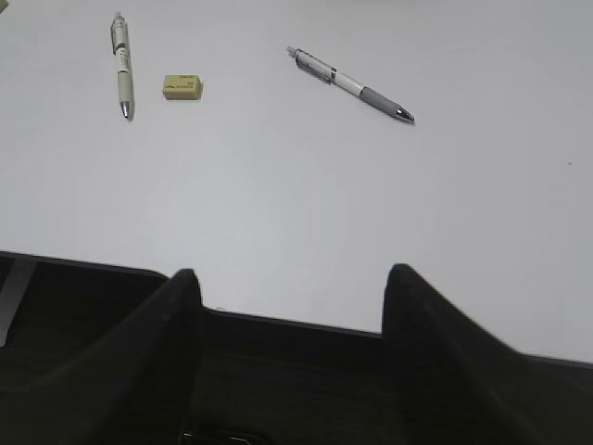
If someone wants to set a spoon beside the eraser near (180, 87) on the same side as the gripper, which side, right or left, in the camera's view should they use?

right

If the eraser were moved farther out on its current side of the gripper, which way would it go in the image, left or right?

left

